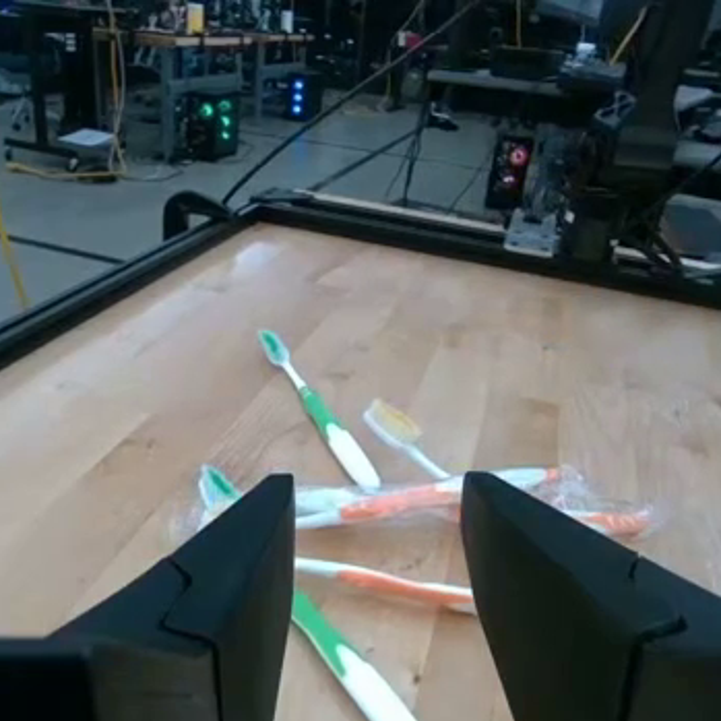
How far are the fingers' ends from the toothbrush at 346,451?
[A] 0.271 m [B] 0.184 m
A
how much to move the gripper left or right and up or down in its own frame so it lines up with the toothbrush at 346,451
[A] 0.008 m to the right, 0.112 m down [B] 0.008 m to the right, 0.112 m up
A
